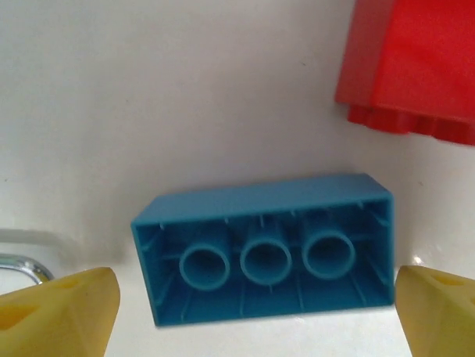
Compared with the jaws, the red lego near <419, 55> is off to the right.
